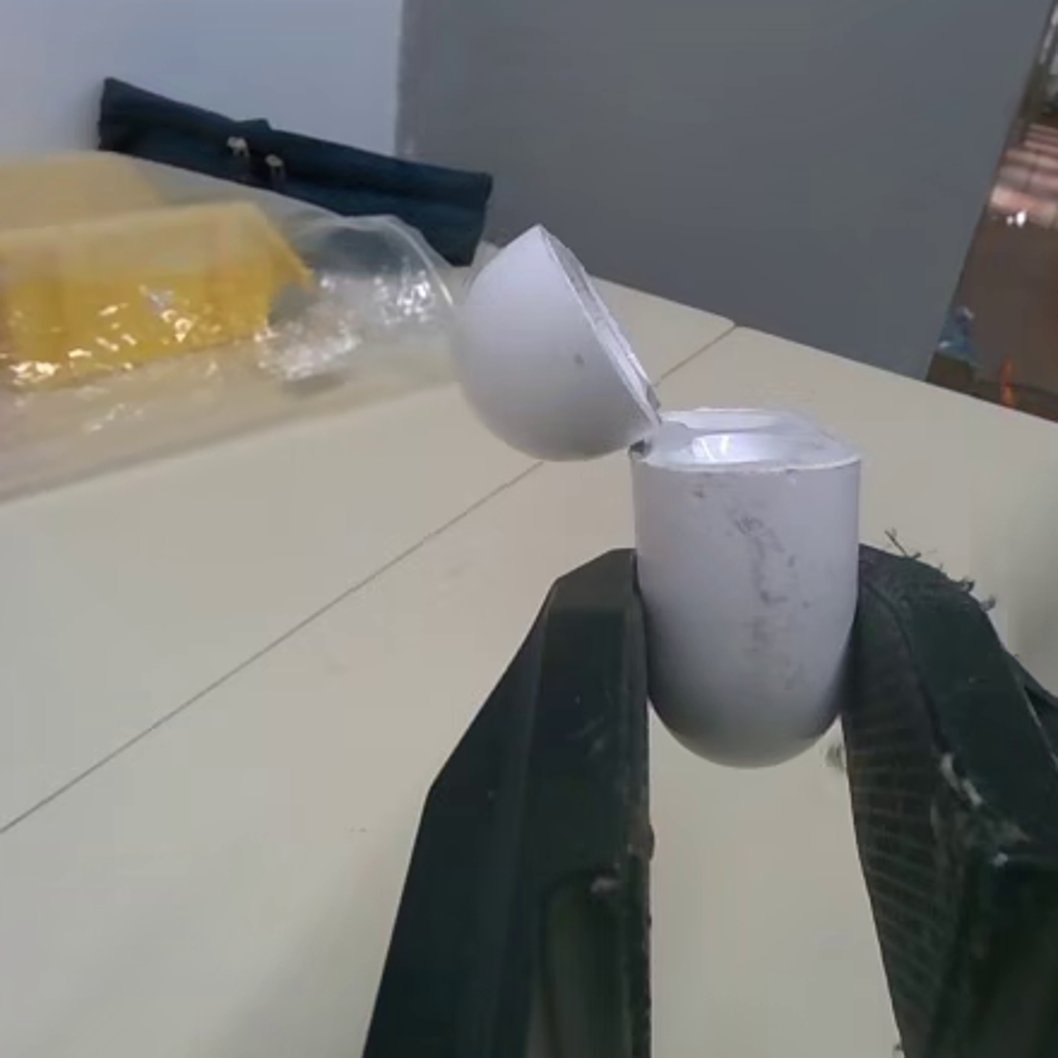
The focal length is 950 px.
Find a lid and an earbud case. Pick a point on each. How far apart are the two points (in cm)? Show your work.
Lid: at (539, 359), depth ~ 8.8 cm
Earbud case: at (746, 595), depth ~ 7.8 cm
Offset in the image plane ~ 2.8 cm
Depth offset = 8.8 - 7.8 = 1.0 cm
Distance = sqrt(offset in the image plane**2 + depth offset**2) = sqrt(2.8**2 + 1.0**2) = 3.0 cm
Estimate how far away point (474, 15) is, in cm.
82.6
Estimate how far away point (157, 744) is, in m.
0.257
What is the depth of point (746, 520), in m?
0.077
